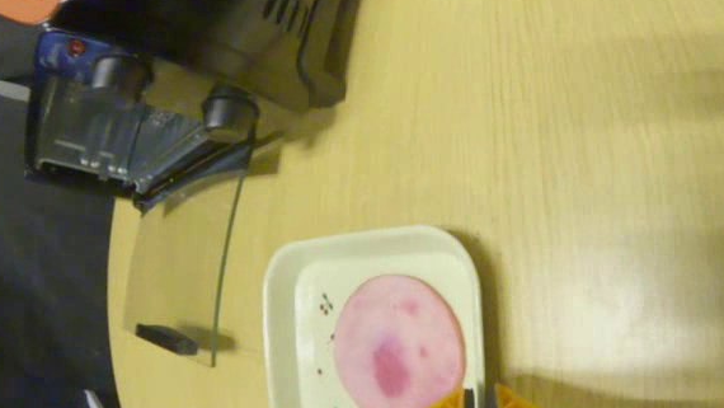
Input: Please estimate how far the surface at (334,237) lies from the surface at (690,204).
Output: roughly 174mm
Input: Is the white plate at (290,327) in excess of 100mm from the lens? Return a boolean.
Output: true
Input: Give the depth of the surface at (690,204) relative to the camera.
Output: roughly 116mm
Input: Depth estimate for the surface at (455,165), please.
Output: roughly 197mm
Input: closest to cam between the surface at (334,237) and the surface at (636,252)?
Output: the surface at (636,252)
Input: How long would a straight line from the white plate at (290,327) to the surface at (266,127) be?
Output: roughly 146mm
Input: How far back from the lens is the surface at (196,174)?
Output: roughly 337mm
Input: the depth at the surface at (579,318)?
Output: roughly 138mm
